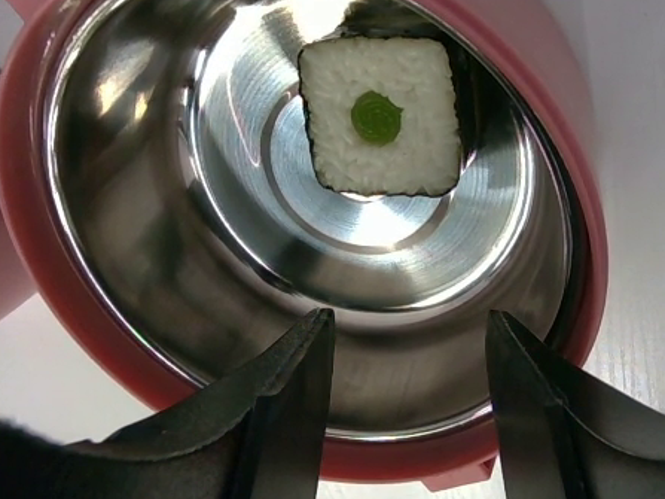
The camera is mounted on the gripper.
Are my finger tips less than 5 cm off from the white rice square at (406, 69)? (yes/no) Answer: No
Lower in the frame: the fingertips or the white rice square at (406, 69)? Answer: The fingertips
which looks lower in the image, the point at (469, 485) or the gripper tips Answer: The point at (469, 485)
